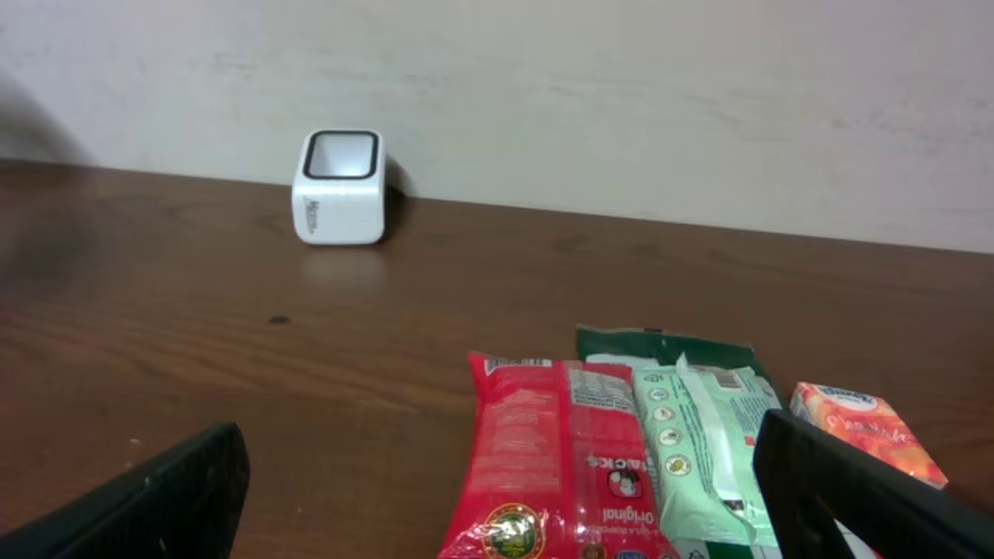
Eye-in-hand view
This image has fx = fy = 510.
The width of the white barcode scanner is 8.6 centimeters.
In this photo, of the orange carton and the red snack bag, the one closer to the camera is the red snack bag.
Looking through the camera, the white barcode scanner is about 48.2 centimeters away.
